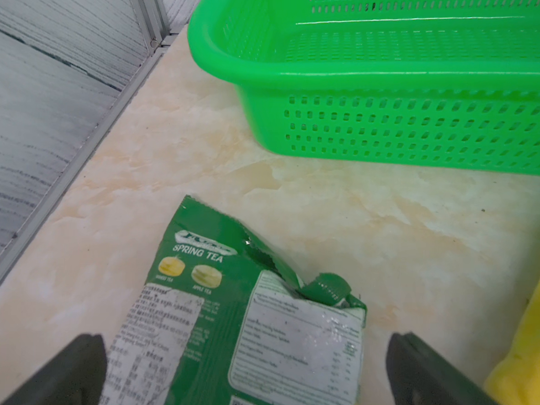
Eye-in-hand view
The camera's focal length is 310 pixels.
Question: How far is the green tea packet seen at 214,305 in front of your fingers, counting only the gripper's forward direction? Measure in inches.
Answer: 1.8 inches.

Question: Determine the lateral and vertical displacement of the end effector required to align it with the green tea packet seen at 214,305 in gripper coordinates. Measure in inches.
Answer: Left by 0.3 inches; down by 1.7 inches.

